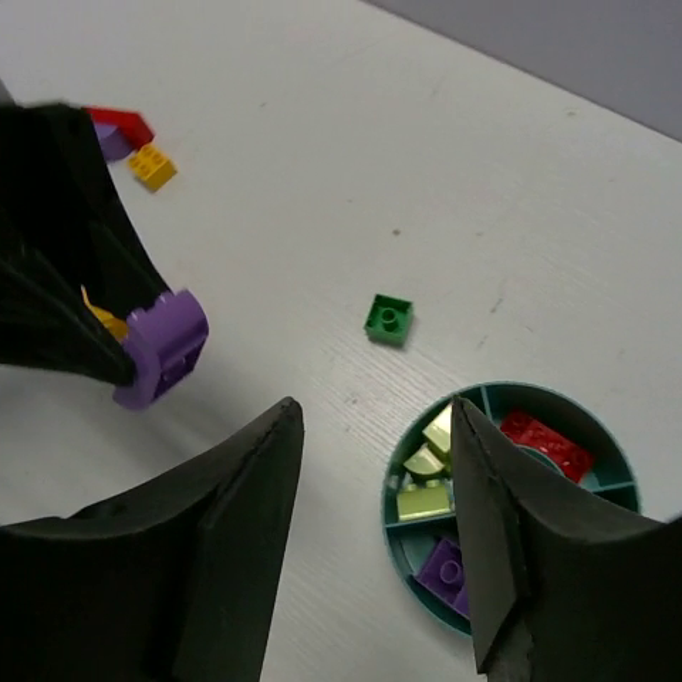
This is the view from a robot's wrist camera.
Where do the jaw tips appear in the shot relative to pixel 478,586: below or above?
In the shot, the jaw tips are above pixel 478,586.

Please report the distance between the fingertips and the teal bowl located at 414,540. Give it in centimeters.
25.2 centimeters in a straight line.

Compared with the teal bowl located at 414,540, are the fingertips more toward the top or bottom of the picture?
The fingertips are nearer the top of the picture than the teal bowl located at 414,540.

